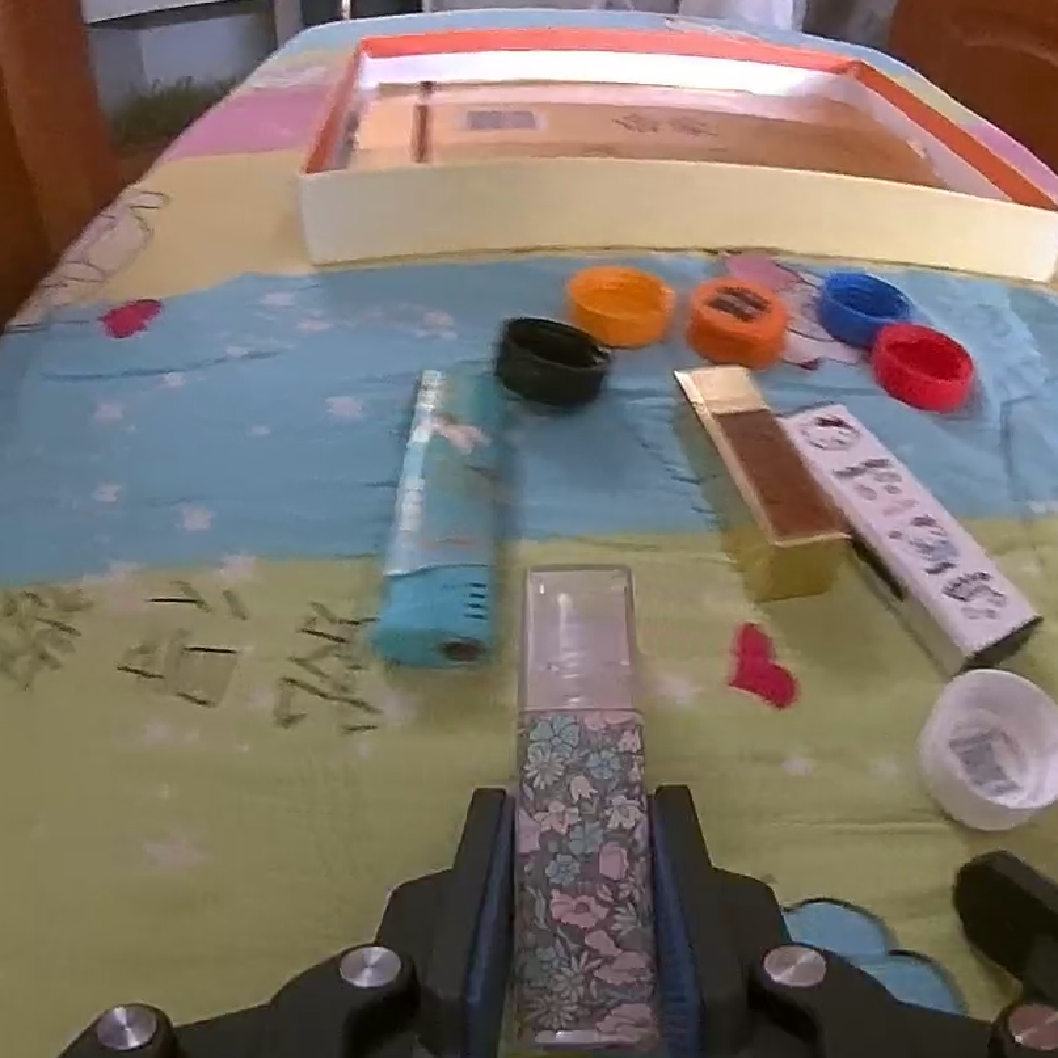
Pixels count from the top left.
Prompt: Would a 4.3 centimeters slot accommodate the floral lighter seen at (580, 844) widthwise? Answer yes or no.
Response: yes

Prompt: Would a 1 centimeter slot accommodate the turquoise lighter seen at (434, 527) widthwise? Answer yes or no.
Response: no

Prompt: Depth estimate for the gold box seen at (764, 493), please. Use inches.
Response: 6.5 inches

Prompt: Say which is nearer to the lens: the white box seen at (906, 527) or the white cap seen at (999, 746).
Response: the white cap

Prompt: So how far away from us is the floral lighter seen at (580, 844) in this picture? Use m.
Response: 0.108 meters

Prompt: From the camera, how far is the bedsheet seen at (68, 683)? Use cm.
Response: 14.0 centimeters

